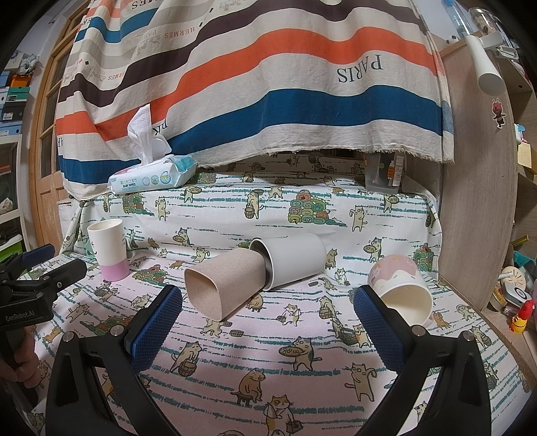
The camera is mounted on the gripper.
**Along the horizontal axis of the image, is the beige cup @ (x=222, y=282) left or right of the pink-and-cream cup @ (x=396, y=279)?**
Left

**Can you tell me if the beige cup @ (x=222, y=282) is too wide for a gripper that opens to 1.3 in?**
Yes

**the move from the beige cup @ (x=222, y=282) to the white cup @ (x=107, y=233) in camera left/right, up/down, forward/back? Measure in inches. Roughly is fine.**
9 in left; 2 in up; 2 in forward

